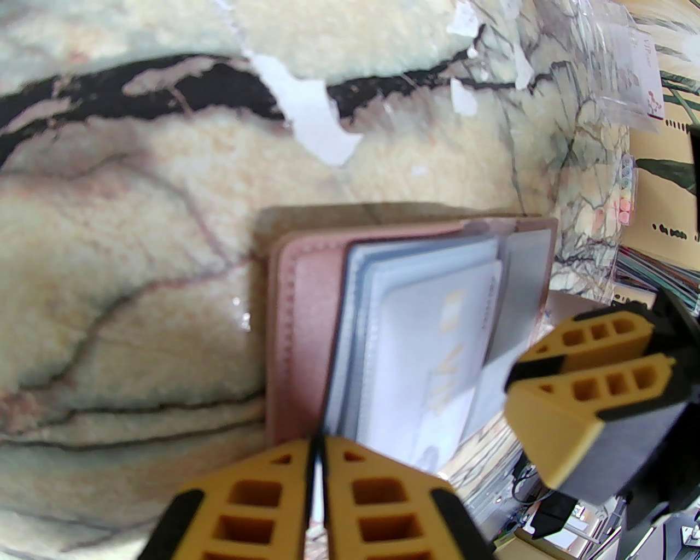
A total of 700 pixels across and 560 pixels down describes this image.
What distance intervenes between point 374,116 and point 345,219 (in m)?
0.03

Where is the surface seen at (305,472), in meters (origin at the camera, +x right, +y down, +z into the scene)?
(-0.003, 0.045, 0.071)

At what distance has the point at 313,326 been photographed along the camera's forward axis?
0.08 meters

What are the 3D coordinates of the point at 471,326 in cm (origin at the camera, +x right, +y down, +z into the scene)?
(4.9, 1.8, 10.7)

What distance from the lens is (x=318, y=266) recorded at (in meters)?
0.07

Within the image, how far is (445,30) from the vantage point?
0.281ft

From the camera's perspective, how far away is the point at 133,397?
0.205ft

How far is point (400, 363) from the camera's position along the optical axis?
0.09 meters

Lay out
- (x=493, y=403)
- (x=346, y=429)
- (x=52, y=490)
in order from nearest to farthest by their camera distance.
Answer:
(x=52, y=490), (x=346, y=429), (x=493, y=403)

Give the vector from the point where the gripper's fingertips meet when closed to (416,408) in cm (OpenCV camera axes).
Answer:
(3.5, -0.4, 0.8)

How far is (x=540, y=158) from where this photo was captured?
0.453 ft

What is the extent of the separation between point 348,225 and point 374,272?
0.045 feet

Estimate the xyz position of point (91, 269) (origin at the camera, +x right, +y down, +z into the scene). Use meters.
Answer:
(-0.038, 0.000, 0.053)

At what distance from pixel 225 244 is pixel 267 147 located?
0.02 metres

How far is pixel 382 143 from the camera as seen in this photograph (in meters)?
0.08

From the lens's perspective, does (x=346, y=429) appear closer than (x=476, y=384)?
Yes

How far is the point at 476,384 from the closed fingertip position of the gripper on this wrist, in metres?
0.07

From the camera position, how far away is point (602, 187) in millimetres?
244

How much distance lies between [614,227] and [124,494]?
1.662ft

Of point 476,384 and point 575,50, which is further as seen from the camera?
point 575,50

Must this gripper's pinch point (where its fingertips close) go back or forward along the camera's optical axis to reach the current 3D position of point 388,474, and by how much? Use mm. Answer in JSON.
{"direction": "back", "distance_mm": 24}

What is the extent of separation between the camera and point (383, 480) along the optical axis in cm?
6.8

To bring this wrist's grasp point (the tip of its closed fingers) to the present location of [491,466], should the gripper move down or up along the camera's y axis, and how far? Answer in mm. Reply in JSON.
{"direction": "down", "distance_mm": 107}

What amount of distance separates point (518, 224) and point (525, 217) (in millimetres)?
20

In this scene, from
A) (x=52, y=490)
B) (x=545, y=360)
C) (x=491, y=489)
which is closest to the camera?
(x=52, y=490)

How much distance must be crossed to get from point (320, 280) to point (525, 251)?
0.329ft

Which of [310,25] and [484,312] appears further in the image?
[484,312]
